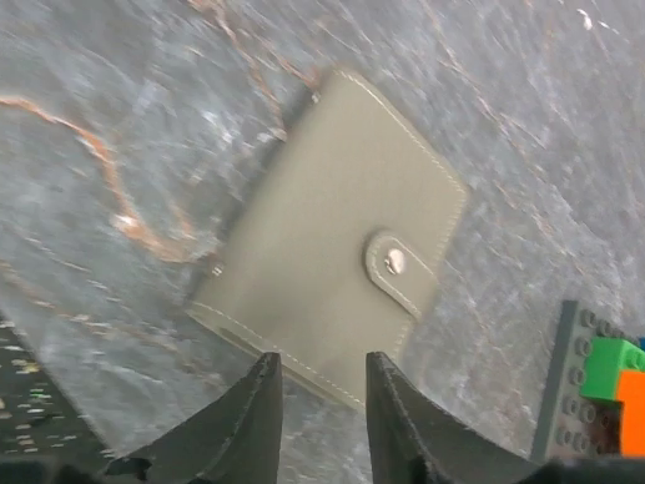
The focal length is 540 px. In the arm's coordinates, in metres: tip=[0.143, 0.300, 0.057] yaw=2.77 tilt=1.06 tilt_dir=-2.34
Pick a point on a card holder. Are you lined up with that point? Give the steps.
Card holder: pixel (318, 290)
Spot straight below the gripper: (247, 356)
Gap right in the image ≈ 0.021 m
Gap up in the image ≈ 0.023 m
Image right, in the arm's axes = (cos(yaw), sin(yaw)) = (cos(2.77), sin(2.77)) = (-0.932, 0.363)
Image up, in the arm's axes = (-sin(yaw), cos(yaw)) = (-0.363, -0.932)
Move = gap right * image right + gap up * image up = 0.021 * (-0.932, 0.363) + 0.023 * (-0.363, -0.932) = (-0.028, -0.014) m
Target = tip + move = (0.143, 0.300) + (-0.028, -0.014) = (0.115, 0.286) m
Length of the move = sqrt((-0.028)^2 + (-0.014)^2) = 0.031 m
Lined up (within 0.02 m)? 0.031 >= 0.02, so no
